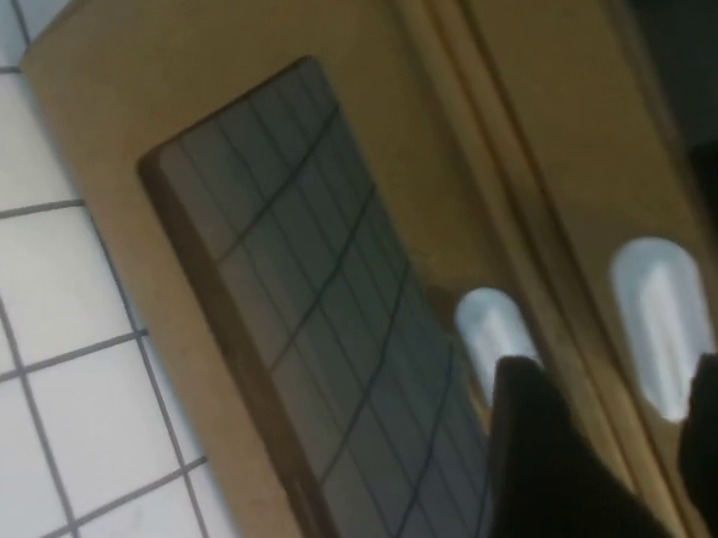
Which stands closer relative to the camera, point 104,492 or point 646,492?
point 646,492

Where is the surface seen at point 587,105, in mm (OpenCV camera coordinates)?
(48, -34, 157)

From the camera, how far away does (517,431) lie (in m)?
0.092

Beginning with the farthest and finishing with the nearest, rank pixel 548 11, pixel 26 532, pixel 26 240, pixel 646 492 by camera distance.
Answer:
pixel 26 240 → pixel 26 532 → pixel 646 492 → pixel 548 11

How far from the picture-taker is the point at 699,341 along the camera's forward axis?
0.163 metres

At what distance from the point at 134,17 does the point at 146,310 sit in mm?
94

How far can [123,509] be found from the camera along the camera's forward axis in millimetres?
235

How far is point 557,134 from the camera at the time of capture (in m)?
0.162

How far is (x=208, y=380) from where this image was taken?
0.788ft

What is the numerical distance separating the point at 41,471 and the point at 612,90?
0.189 metres

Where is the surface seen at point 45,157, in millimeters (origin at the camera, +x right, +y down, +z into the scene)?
(-108, -38, 252)

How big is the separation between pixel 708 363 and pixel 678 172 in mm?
54

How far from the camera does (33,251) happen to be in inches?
9.40

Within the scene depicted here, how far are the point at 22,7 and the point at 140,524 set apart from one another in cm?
18.3

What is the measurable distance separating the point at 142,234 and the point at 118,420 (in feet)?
0.207

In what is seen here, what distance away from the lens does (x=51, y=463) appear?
0.223 m

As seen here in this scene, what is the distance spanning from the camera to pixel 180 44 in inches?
7.74

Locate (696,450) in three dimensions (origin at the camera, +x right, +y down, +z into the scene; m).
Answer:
(0.053, 0.028, 0.117)

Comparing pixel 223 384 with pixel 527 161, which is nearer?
pixel 527 161

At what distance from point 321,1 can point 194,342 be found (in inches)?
4.63

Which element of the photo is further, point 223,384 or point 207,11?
point 223,384

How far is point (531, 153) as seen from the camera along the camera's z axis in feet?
0.546

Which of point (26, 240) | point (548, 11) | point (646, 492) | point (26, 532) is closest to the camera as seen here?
point (548, 11)
